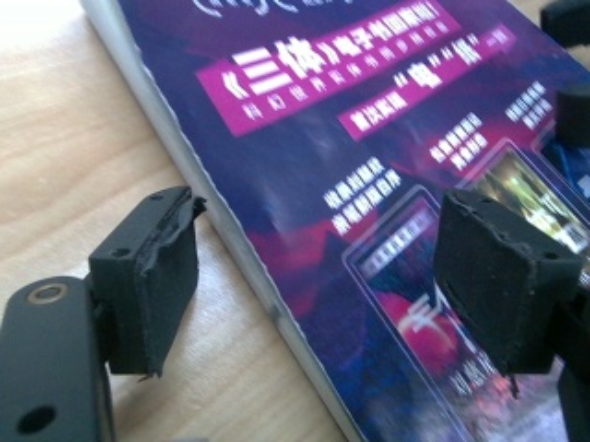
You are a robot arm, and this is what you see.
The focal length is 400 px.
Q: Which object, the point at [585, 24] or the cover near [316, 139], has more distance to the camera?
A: It would be the point at [585, 24].
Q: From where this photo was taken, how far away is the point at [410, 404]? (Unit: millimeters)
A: I'd estimate 91 millimeters.
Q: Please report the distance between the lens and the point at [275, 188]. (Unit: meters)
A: Estimated at 0.106 meters.
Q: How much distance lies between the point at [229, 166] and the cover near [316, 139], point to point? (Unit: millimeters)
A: Looks like 30 millimeters.
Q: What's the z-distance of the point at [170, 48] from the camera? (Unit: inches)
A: Estimated at 4.5 inches.
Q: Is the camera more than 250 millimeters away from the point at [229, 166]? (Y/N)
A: N
